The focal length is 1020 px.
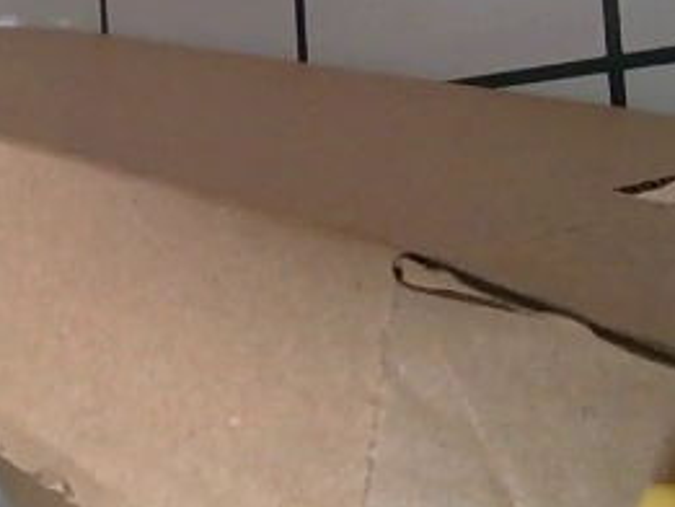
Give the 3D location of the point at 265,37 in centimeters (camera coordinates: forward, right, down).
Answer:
(32.7, -2.3, -7.0)

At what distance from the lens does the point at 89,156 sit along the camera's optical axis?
0.141 metres

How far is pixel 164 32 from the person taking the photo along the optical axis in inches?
14.11

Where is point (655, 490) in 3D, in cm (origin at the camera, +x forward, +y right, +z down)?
(9.5, 2.7, 2.0)

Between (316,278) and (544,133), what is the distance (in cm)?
9.9

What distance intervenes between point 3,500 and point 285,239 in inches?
14.76

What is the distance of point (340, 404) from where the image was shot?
0.378 ft

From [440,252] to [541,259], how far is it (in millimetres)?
11

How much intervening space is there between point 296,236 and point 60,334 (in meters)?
0.045

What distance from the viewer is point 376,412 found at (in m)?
0.113

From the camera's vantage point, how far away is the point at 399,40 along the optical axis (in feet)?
0.964

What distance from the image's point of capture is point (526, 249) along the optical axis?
0.117 metres

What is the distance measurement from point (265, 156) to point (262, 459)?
0.050 meters

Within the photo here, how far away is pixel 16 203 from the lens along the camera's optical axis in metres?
0.147

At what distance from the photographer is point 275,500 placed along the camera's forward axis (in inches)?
4.78

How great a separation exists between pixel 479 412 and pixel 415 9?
20.3 centimetres

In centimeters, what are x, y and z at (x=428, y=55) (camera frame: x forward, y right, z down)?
(28.9, 2.5, -5.6)

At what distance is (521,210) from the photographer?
0.135m
